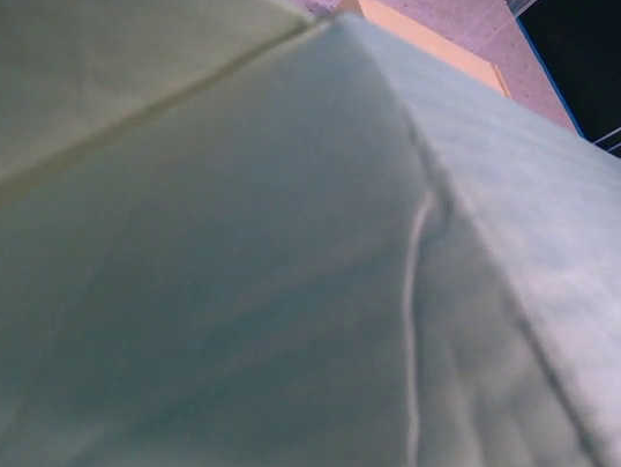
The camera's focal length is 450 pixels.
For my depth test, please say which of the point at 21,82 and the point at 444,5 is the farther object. The point at 444,5
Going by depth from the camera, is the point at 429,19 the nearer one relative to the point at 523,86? Yes
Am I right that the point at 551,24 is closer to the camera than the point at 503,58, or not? No
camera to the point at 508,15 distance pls 24.2 inches
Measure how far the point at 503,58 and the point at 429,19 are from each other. 5.5 inches
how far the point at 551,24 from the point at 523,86 8.2 inches
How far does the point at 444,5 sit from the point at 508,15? 7.7 inches
